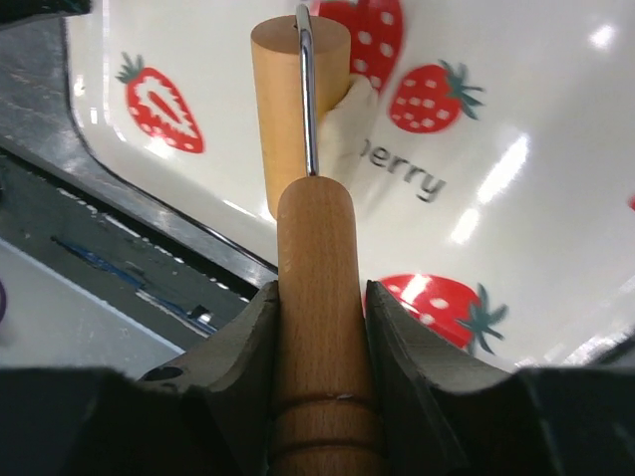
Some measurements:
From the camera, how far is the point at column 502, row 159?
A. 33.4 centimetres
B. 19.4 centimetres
B. 19.4 centimetres
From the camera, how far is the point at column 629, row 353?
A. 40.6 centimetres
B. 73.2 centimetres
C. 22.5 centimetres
C. 22.5 centimetres
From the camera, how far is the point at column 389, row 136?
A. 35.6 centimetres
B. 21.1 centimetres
B. 21.1 centimetres
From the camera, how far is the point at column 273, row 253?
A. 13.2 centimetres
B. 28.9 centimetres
B. 28.9 centimetres
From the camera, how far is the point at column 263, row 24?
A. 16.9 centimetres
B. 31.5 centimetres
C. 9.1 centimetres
A. 16.9 centimetres
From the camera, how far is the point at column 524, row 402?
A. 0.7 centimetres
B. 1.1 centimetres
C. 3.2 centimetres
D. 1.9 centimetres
C. 3.2 centimetres
